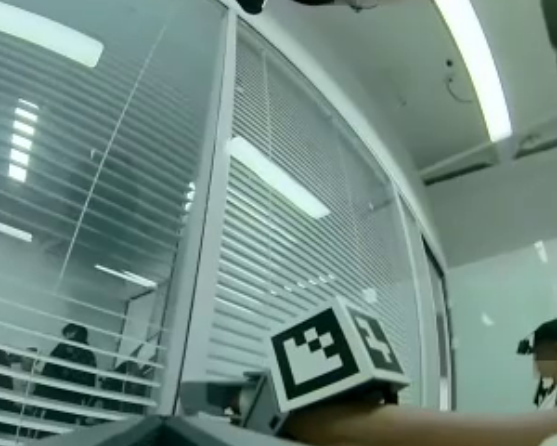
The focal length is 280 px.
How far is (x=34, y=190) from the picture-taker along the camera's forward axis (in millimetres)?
240

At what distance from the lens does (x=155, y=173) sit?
0.394 meters

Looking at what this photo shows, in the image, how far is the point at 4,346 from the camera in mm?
154

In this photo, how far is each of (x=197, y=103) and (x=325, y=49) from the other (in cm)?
139.8

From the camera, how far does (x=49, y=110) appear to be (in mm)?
292

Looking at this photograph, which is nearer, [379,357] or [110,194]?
[379,357]

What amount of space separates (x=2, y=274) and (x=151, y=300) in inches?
7.04

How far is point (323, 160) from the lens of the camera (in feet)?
3.038

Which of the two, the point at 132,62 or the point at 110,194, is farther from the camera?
the point at 132,62

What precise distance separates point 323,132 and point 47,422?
3.556 feet

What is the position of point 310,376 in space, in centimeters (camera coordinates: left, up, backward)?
(-2.7, -9.9, -17.6)

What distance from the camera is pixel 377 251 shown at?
100.4cm

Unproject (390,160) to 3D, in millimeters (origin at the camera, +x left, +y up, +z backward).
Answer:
(-632, 351, -1670)

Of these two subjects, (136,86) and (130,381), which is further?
(136,86)

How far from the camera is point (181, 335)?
30.9cm

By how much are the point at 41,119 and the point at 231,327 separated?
0.399 meters

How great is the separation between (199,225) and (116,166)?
14.7 centimetres

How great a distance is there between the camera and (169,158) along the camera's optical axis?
430mm

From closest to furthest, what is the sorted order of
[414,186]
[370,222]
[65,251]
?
[65,251] → [370,222] → [414,186]

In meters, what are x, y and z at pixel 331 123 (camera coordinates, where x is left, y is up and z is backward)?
(-0.215, 0.385, -1.160)

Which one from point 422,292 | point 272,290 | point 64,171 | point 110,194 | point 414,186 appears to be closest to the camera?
point 64,171

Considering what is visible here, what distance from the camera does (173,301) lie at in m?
0.336

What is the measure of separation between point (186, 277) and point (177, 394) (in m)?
0.155
